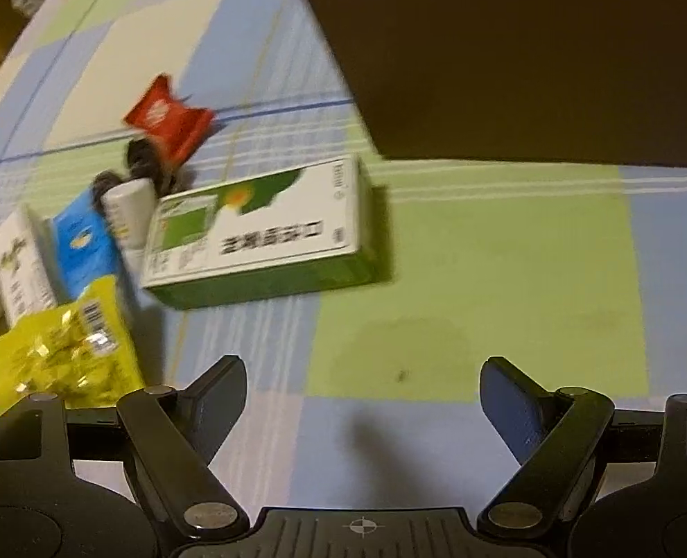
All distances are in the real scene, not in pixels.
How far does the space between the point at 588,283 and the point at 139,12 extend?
47.3 cm

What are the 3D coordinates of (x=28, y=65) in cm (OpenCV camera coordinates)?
(-37.1, -24.1, 48.7)

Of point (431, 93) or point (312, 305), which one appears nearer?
point (431, 93)

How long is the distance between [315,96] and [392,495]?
23.3 cm

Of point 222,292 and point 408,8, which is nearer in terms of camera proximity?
point 408,8

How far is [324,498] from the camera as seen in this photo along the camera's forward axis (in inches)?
8.14

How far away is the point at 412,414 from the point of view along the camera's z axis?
0.21 meters

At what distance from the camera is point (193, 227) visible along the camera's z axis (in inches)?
9.97

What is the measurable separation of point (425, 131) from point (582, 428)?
0.619 feet

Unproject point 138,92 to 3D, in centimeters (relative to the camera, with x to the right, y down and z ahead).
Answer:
(-16.7, -14.8, 37.8)

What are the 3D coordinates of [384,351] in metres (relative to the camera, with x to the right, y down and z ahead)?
(0.018, 0.032, 0.227)

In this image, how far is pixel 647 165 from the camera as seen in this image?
220mm

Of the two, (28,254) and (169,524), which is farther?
(28,254)

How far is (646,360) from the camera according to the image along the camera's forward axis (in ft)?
0.61

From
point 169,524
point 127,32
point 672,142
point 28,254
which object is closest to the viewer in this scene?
point 169,524

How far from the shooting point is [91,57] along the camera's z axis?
1.426ft

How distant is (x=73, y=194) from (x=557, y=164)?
0.33 meters

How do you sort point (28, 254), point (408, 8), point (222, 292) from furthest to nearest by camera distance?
1. point (28, 254)
2. point (222, 292)
3. point (408, 8)

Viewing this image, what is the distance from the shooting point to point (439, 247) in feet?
0.79

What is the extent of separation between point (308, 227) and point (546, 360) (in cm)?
11.9

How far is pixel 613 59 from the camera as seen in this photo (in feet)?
0.55

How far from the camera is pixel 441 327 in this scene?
0.22m
